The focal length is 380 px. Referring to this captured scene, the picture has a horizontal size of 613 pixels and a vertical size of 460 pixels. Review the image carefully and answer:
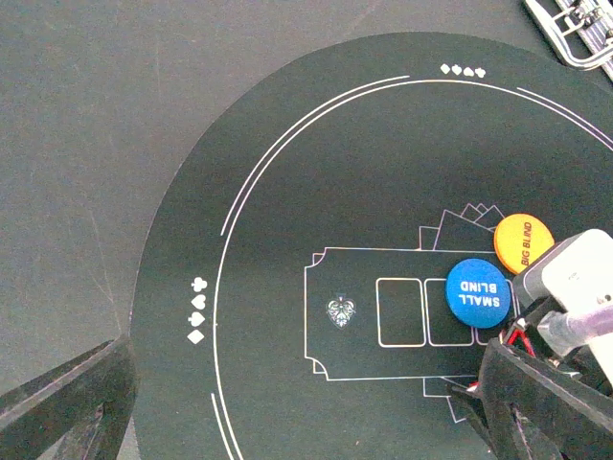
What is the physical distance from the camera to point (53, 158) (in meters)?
0.249

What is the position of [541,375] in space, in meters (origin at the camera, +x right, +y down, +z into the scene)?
(0.047, 0.029, 0.075)

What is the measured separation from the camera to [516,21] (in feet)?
1.147

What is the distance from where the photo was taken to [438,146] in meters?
0.296

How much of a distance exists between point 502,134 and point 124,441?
1.137 ft

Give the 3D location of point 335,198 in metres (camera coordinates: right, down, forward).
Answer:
(0.020, -0.024, 0.271)

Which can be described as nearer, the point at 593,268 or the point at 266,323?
the point at 593,268

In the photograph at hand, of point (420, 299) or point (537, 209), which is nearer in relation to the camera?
point (420, 299)

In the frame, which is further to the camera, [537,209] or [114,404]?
[537,209]

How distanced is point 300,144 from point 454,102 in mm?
138

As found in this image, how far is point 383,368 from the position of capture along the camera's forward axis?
0.801 feet

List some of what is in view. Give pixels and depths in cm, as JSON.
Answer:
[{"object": "orange disc", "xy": [523, 242], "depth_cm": 28.1}]

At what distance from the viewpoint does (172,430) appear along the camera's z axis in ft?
0.708

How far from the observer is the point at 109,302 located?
0.231 metres

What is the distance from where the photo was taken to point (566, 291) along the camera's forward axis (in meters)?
0.149

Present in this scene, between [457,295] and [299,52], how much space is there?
0.224 meters

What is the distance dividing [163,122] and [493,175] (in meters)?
0.255

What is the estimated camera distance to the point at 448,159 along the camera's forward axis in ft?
0.966
